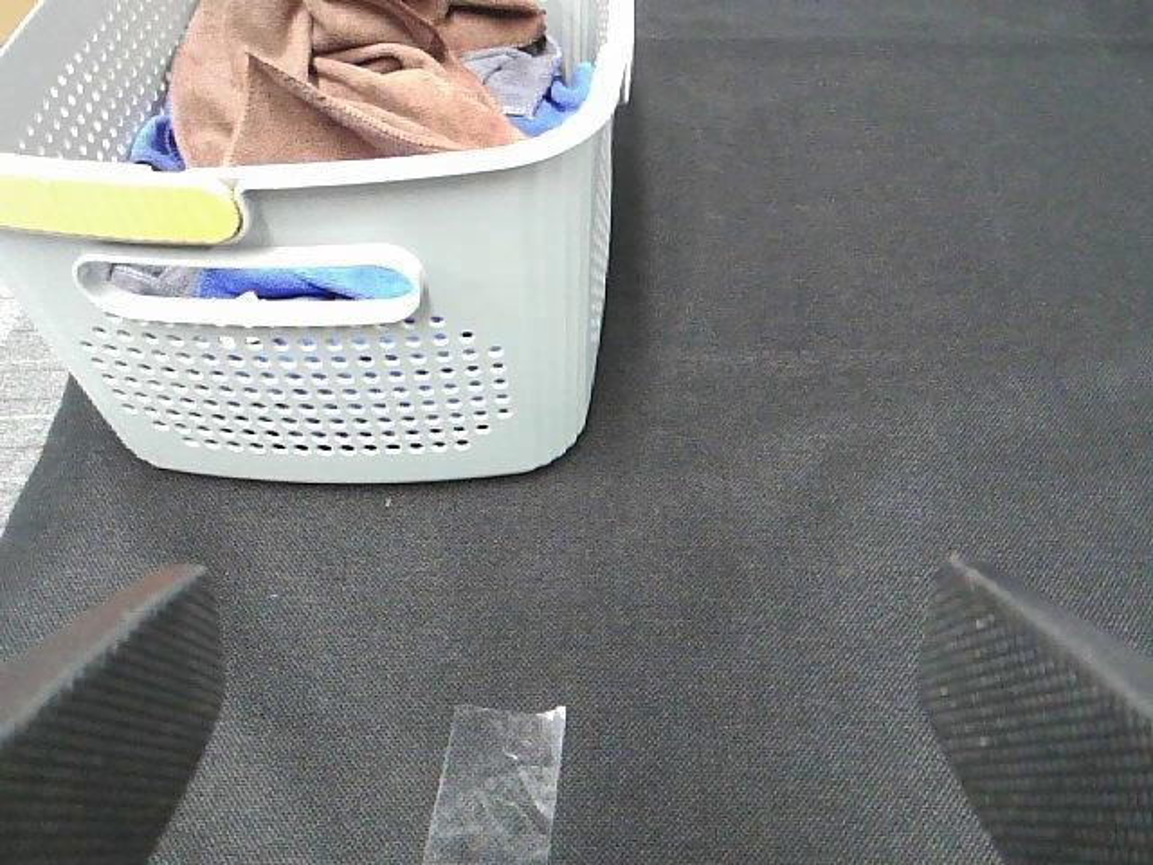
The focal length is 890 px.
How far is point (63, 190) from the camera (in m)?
0.274
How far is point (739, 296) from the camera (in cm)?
50.0
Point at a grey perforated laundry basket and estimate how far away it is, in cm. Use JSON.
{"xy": [363, 379], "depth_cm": 35.2}
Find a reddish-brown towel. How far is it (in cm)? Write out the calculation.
Pixel: (344, 81)
Endpoints: (172, 83), (481, 83)
Span in the image = 481 - 172 = 309 px
True span ≈ 16.7 cm
Distance from the camera = focal length * true span / span in the image = 890 * 16.7 / 309 = 48.1 cm
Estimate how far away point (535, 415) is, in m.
0.385
